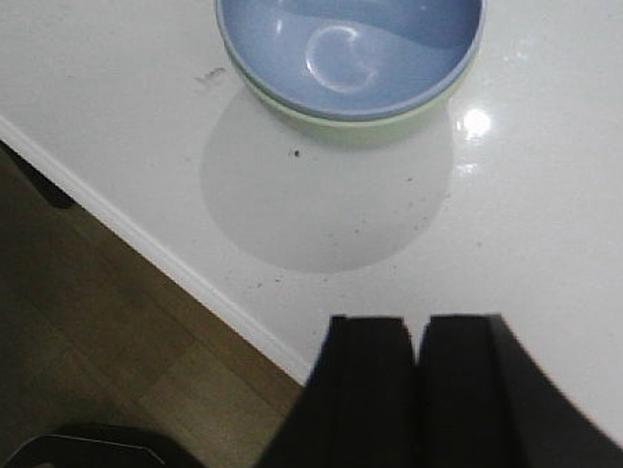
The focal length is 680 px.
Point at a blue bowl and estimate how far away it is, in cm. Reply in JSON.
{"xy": [350, 4], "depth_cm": 39.9}
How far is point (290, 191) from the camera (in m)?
0.372
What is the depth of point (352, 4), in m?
0.399
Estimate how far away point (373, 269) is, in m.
0.354
